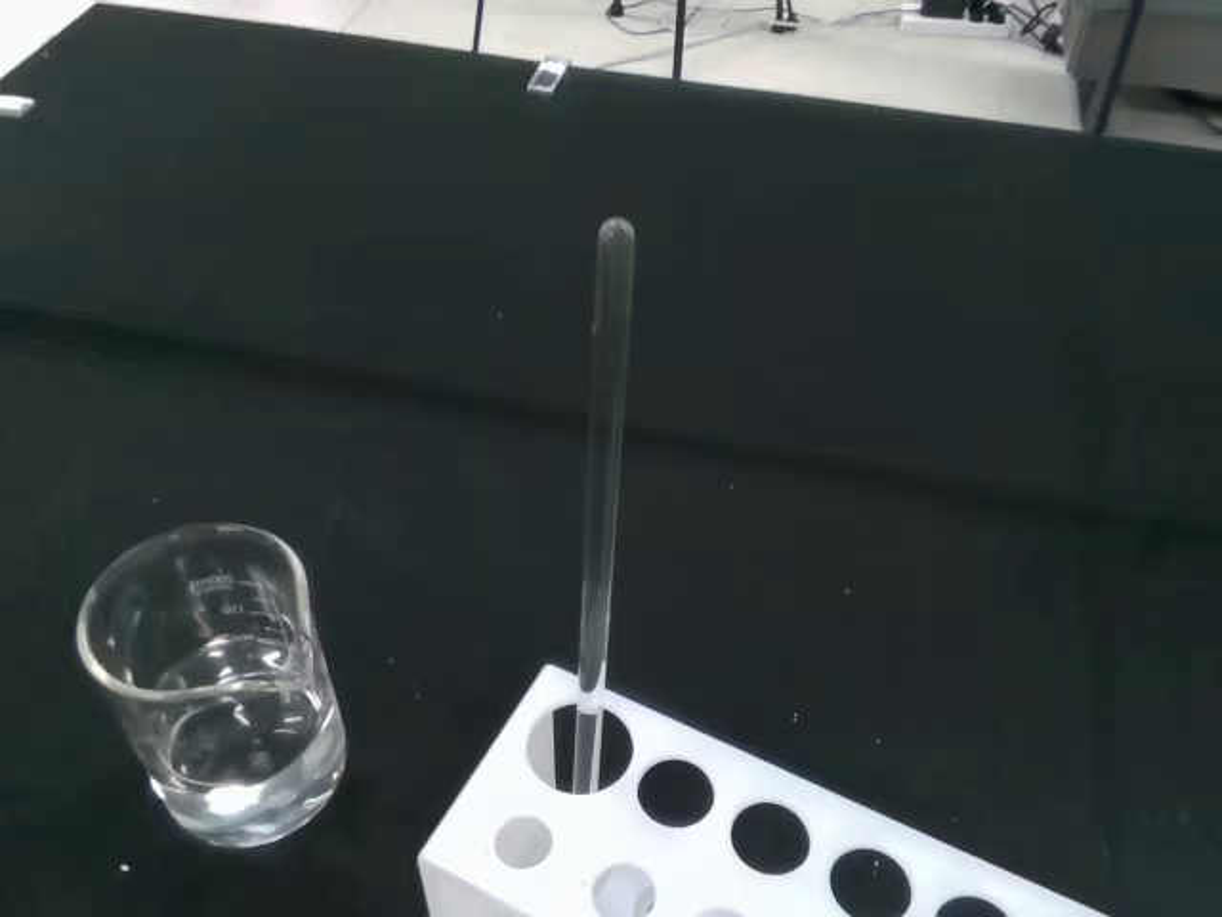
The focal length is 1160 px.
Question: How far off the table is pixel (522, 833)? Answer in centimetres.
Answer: 8.5

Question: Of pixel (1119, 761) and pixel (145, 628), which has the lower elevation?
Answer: pixel (1119, 761)

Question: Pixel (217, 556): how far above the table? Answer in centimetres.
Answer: 8.4

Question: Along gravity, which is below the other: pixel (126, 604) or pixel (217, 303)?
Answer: pixel (217, 303)

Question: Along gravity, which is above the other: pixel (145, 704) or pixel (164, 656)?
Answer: pixel (145, 704)

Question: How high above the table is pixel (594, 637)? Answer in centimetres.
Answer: 12.5

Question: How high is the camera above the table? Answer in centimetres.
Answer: 38.8

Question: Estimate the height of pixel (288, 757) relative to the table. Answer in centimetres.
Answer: 4.4

